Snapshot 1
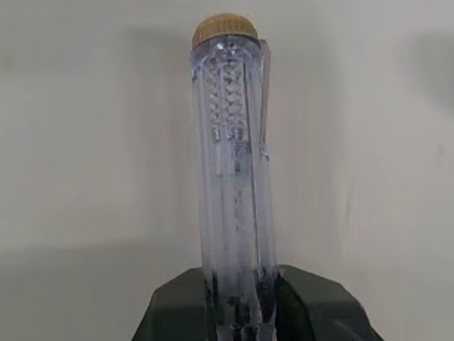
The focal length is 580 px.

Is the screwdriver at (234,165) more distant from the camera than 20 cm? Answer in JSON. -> {"result": false}
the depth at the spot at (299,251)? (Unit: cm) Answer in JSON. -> {"result_cm": 11.1}
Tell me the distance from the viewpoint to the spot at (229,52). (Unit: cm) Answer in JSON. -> {"result_cm": 10.6}
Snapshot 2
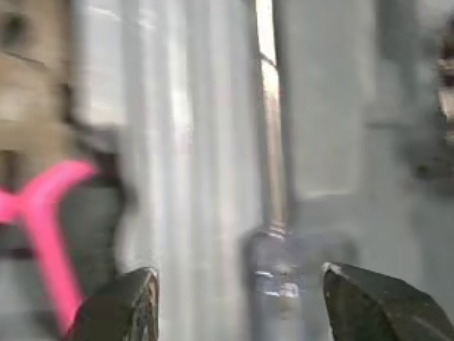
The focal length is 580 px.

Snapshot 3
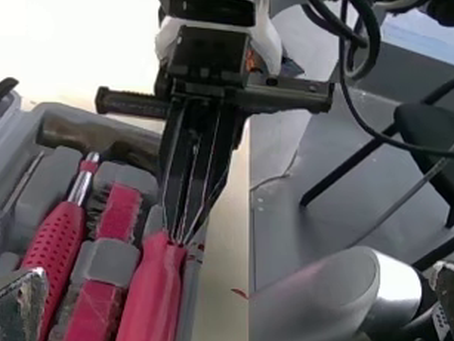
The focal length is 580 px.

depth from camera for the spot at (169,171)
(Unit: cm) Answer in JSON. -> {"result_cm": 27.0}
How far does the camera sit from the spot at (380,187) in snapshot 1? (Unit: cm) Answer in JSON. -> {"result_cm": 11.6}
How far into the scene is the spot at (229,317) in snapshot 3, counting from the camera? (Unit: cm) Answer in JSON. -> {"result_cm": 27.5}
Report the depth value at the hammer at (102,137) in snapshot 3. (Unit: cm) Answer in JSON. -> {"result_cm": 34.4}
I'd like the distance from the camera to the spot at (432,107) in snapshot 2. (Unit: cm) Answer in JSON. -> {"result_cm": 13.0}
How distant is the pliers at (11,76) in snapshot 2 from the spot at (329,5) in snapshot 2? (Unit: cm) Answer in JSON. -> {"result_cm": 7.0}
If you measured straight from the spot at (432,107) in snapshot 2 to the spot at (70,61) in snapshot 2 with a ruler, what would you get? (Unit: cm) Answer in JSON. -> {"result_cm": 7.8}
